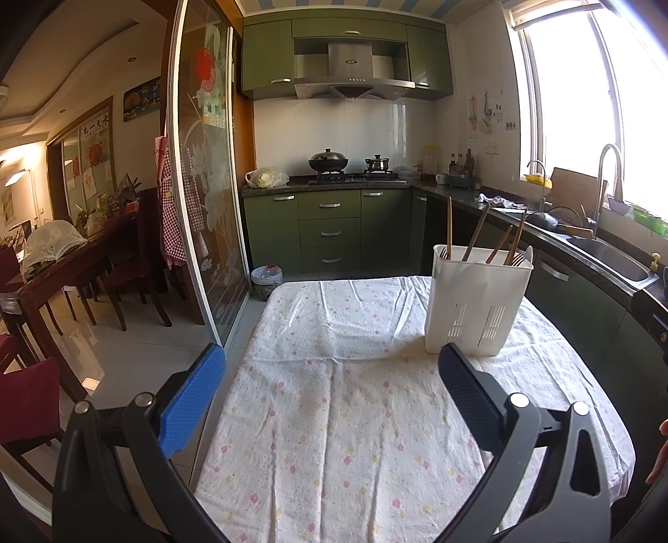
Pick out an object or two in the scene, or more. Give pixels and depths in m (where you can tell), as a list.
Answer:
- white plastic utensil holder (476, 305): 0.309 m
- floral tablecloth (342, 418): 0.276 m
- glass sliding door (205, 188)

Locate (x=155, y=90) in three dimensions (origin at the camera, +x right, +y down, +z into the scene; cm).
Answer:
(-181.7, -190.5, 165.8)

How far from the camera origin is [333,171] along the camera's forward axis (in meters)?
1.964

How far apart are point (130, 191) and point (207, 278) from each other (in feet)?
5.546

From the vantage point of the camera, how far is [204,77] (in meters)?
0.963

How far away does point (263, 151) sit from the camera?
211.6cm

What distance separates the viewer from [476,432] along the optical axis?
2.61 inches

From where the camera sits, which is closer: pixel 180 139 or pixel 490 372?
pixel 490 372

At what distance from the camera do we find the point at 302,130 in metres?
2.064

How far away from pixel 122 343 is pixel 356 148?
2558 millimetres

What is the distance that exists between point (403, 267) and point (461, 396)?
2134 mm

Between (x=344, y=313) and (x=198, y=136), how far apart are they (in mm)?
1185

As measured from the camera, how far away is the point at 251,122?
1.975 m

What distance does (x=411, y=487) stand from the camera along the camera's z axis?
0.604 feet

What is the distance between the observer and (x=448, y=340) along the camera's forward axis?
34.5 centimetres

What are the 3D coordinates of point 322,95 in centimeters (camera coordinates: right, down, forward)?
(-8.0, -156.1, 183.5)

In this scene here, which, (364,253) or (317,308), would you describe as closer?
(317,308)

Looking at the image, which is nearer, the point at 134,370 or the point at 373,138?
the point at 134,370
